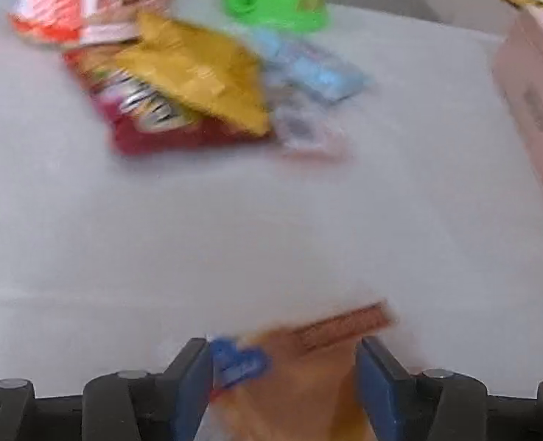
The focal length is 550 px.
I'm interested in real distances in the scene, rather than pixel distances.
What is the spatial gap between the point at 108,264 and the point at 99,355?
0.137ft

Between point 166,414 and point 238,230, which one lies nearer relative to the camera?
point 166,414

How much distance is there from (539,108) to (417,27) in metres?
0.174

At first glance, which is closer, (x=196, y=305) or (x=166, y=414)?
(x=166, y=414)

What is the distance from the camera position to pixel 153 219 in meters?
0.232

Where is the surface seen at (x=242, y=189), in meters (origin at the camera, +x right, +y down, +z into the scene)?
(-0.014, -0.014, 0.257)

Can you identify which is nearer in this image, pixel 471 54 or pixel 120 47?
pixel 120 47

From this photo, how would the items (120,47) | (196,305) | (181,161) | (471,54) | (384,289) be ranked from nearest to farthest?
(196,305) < (384,289) < (181,161) < (120,47) < (471,54)

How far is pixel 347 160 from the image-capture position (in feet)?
0.955

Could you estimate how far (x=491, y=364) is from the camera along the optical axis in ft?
0.680

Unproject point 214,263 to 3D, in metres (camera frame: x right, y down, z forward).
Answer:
(-0.023, 0.017, 0.222)

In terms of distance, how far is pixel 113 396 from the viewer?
91 millimetres

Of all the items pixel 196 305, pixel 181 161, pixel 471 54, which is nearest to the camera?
pixel 196 305

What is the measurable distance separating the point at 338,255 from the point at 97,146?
0.128 metres

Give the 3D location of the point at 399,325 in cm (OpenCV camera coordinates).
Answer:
(5.1, 4.2, 21.4)

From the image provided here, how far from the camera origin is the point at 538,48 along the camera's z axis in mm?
343

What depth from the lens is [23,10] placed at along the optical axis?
31.3 cm

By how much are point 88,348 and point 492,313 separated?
168mm

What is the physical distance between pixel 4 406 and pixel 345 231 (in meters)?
0.187

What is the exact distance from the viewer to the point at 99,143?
0.263 m

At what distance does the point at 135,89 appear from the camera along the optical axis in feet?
0.894

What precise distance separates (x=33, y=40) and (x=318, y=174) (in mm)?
208

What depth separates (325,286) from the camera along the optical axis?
22.3 cm
